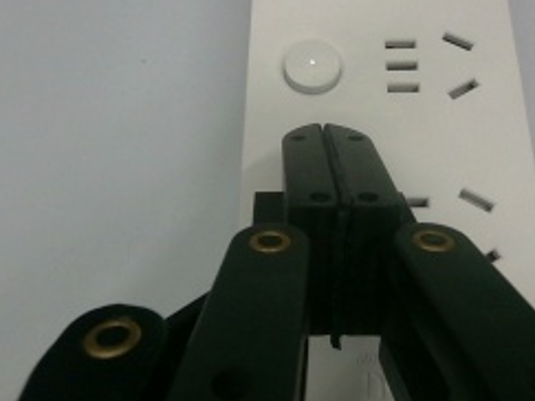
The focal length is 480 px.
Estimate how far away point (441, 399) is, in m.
0.07
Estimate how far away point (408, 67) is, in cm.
12.6
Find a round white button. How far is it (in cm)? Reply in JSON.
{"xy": [313, 64], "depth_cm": 12.5}
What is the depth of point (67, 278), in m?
0.14
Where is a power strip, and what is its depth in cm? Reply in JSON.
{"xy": [395, 93], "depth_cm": 12.2}
